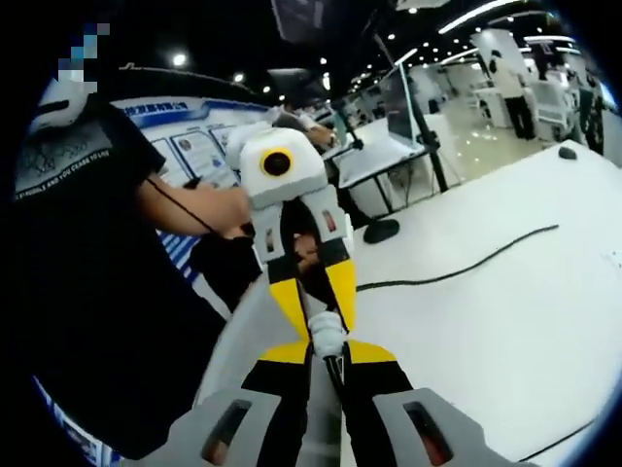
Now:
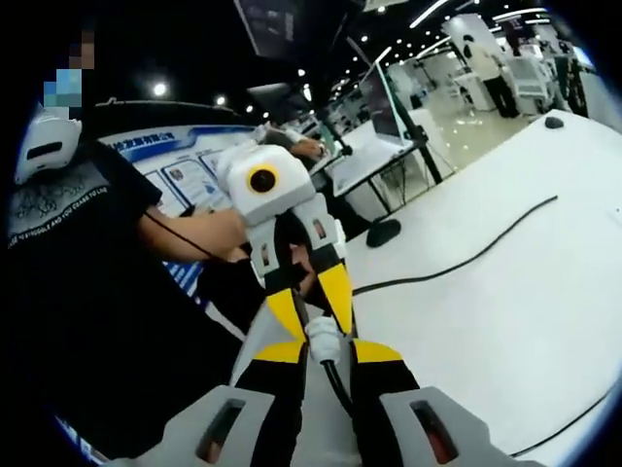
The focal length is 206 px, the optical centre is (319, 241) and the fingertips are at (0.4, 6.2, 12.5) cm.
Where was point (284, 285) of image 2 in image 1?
[288, 274]
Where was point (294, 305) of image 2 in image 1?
[299, 297]
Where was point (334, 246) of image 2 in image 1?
[343, 241]
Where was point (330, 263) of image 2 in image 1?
[339, 257]
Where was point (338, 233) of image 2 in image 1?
[348, 228]
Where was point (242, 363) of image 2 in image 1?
[226, 345]
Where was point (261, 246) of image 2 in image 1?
[266, 231]
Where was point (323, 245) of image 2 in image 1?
[332, 238]
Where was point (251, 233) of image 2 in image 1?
[255, 216]
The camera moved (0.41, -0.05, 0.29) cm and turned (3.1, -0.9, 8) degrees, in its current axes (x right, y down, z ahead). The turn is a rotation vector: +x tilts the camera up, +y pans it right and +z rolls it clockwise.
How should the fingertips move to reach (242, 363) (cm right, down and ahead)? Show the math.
In image 1: (226, 345)
Lens distortion: too large to triangulate
Estimated depth ≈ 24.1 cm
Right of the camera ≈ -11.0 cm
Down from the camera ≈ 17.3 cm
From the fingertips = (right, down, depth) - fingertips = (-11.0, 17.3, 24.1) - (0.4, 6.2, 12.5) = (-11.4, 11.1, 11.6) cm
Between the fingers? no
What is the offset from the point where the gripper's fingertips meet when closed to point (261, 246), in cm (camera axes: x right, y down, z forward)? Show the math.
In image 1: (266, 231)
Lens distortion: small
With the camera's turn undone = (266, 231) rotated by (-3.1, 0.9, -8) degrees = (269, 249)
Disparity in x = 269 - 261 = 8 px, too small to triangulate
Estimated depth ≈ 18.3 cm
Right of the camera ≈ -5.3 cm
Down from the camera ≈ 0.4 cm
From the fingertips = (right, down, depth) - fingertips = (-5.3, 0.4, 18.3) - (0.4, 6.2, 12.5) = (-5.7, -5.8, 5.8) cm
Between the fingers? no
